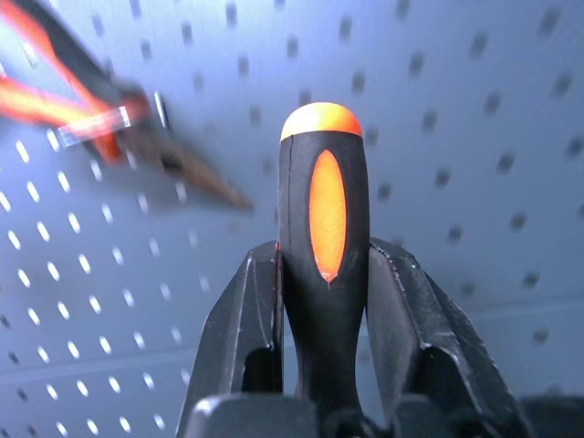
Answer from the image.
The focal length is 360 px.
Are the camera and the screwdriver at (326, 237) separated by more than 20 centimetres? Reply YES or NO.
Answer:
NO
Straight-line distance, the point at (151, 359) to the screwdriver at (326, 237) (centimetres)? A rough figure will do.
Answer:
~14 centimetres
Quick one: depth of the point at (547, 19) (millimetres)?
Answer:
It's 137 millimetres away.
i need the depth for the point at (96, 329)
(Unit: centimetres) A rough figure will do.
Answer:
The point at (96, 329) sits about 18 centimetres away.
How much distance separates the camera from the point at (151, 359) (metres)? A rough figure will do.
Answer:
0.18 metres from the camera.
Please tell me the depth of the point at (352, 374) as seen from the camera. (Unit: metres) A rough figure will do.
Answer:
Estimated at 0.09 metres.
